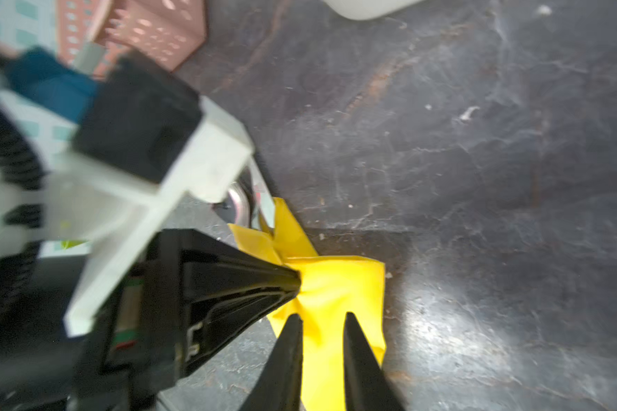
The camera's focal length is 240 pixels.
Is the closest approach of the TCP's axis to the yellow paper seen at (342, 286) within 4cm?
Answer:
Yep
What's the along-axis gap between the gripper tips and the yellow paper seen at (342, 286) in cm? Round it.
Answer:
Approx. 5cm
